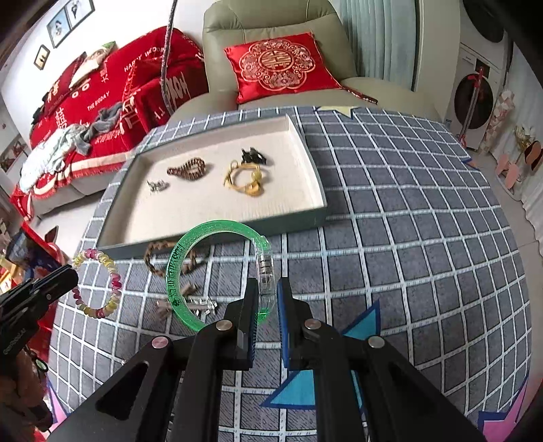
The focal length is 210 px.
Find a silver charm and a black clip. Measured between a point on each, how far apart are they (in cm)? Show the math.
Silver charm: pixel (203, 304), depth: about 18.9 cm
Black clip: pixel (252, 155), depth: about 27.4 cm
Offset in the image plane: about 18.1 cm
Depth offset = 27.4 - 18.9 = 8.5 cm
Total distance = sqrt(offset in the image plane^2 + depth offset^2) = sqrt(18.1^2 + 8.5^2) = 20.0 cm
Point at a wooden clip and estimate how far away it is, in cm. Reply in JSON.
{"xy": [188, 291], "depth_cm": 19.6}
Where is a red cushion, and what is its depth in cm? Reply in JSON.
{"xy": [278, 67], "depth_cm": 63.4}
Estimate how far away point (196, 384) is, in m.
0.043
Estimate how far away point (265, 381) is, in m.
0.144
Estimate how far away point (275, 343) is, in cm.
16.2
